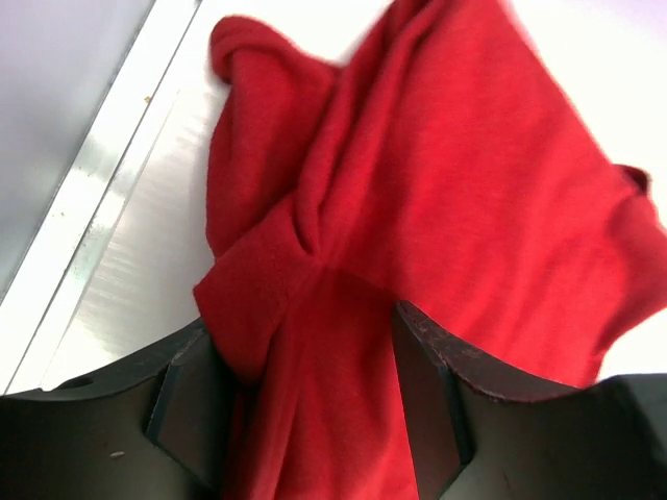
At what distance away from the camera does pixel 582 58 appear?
21.4 centimetres

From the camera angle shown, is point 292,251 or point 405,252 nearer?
point 292,251

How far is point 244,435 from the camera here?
0.407 ft

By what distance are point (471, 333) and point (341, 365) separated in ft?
0.195

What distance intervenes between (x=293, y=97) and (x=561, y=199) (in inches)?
5.14

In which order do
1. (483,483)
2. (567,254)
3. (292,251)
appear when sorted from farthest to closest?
1. (567,254)
2. (292,251)
3. (483,483)

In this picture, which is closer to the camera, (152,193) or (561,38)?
(152,193)

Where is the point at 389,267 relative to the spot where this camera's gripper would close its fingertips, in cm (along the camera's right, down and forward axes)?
(2.5, -1.2, 0.2)

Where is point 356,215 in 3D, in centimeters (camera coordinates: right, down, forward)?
(0.7, -1.5, 14.8)

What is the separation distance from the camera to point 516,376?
7.3cm

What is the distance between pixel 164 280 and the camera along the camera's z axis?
0.538 feet

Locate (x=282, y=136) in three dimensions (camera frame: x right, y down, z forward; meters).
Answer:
(-0.019, -0.042, 0.145)

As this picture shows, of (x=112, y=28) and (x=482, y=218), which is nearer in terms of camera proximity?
(x=112, y=28)

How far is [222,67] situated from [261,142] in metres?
0.034

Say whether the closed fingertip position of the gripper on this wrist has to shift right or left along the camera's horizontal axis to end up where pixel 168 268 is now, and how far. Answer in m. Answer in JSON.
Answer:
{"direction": "left", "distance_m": 0.062}

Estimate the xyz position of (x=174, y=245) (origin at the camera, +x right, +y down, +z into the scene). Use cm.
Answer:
(-6.5, -0.4, 16.4)

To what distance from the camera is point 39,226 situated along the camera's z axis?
14.5cm

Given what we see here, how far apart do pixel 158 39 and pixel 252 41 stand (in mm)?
40

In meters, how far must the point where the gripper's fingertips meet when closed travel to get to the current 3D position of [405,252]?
0.036

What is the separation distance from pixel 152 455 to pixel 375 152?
0.378 ft

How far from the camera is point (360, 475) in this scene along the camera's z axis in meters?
0.148

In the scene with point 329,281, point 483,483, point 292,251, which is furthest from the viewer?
point 329,281

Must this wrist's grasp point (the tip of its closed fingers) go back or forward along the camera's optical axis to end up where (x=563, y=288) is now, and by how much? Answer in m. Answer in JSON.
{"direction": "forward", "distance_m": 0.051}

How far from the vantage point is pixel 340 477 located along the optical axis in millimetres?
147

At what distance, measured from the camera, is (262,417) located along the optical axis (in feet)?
0.401

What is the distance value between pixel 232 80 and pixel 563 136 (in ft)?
0.466

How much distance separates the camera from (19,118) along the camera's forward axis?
117 millimetres
